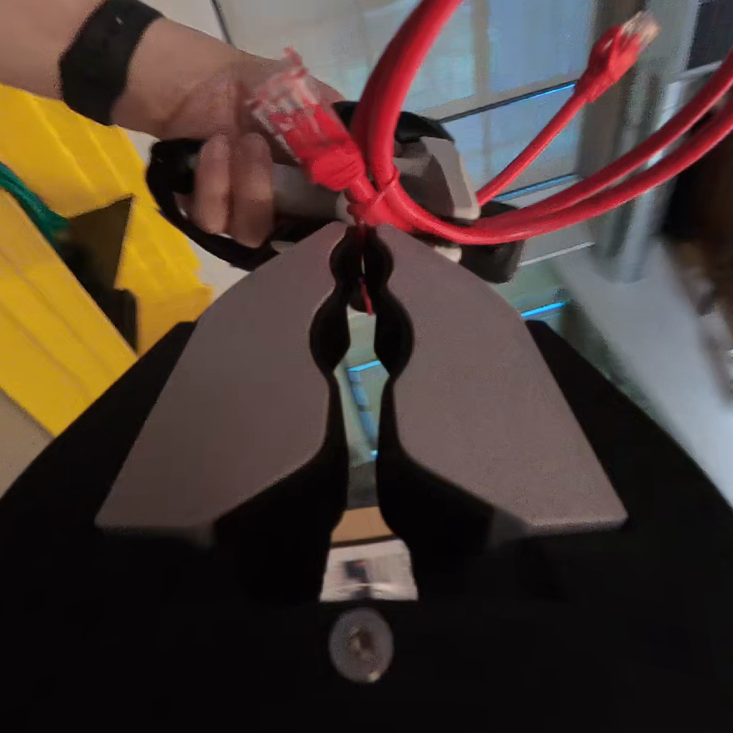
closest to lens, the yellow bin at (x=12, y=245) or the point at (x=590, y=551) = point at (x=590, y=551)
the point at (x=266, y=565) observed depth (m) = 0.08
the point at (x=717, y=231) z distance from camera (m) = 3.53
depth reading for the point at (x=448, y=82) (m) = 2.97
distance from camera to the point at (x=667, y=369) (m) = 3.17
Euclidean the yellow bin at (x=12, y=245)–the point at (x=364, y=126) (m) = 0.26
